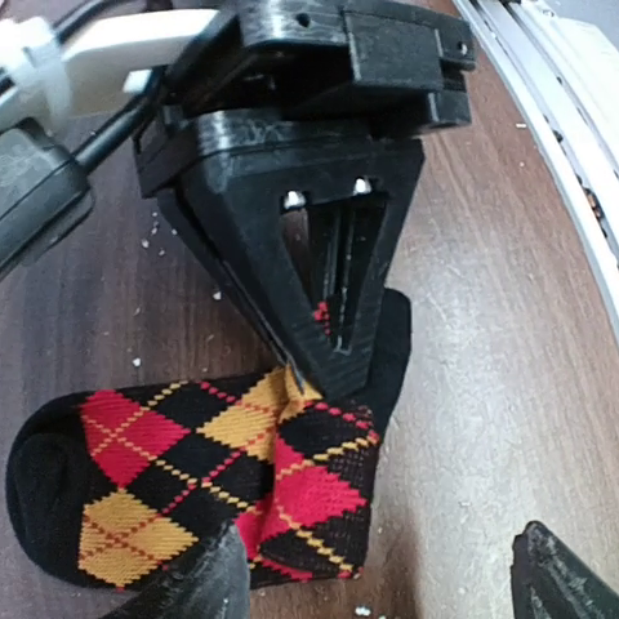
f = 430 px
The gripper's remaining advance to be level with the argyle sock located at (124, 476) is 30 mm.
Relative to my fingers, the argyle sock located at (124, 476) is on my left.
